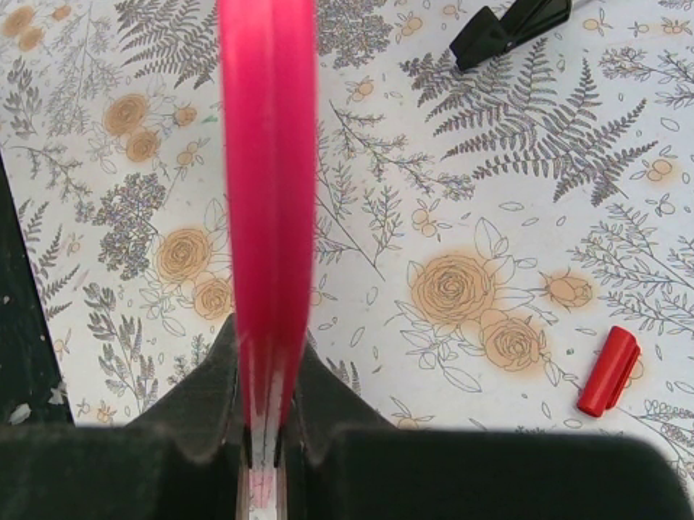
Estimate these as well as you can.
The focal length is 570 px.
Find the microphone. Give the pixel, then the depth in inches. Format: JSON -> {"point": null, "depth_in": null}
is there a red cap here
Format: JSON -> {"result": true}
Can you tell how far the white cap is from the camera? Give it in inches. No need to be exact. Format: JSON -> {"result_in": null}
